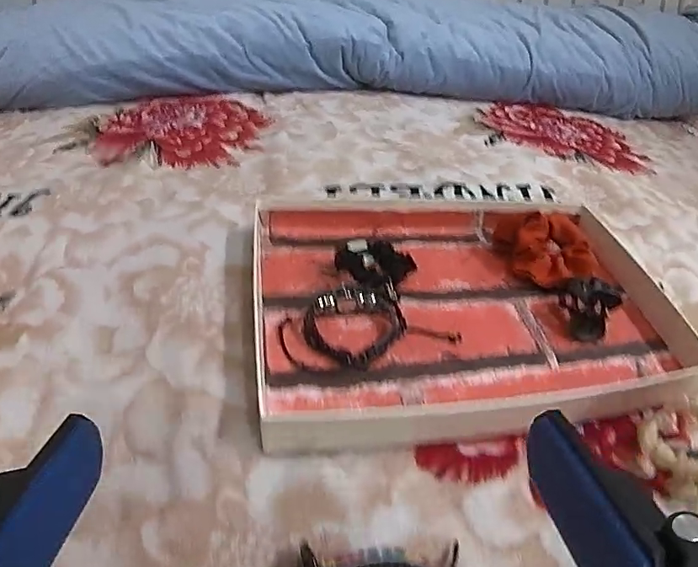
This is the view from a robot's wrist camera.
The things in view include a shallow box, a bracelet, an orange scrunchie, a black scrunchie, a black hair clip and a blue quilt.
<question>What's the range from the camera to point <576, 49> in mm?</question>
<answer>830mm</answer>
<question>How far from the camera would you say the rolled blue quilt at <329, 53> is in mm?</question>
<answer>769mm</answer>
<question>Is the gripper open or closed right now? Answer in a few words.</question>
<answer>It is open.</answer>
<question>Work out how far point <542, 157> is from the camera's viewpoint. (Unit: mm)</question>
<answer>647mm</answer>
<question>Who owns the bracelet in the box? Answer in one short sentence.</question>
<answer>I can't tell from the photo who owns the bracelet.</answer>
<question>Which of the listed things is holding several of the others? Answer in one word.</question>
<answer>Box</answer>
